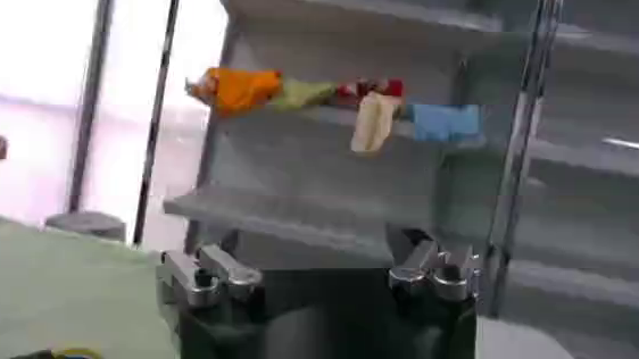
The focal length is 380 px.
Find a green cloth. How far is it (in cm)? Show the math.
Position in the image: (303, 93)
Endpoints: (276, 94), (331, 94)
Size in the image = 331 - 276 = 55 px
True size ≈ 16.2 cm
Distance from the camera = focal length × true size / size in the image = 380 × 16.2 / 55 = 111.9 cm
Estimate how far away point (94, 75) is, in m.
1.797
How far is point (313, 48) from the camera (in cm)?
146.2
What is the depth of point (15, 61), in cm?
188.9
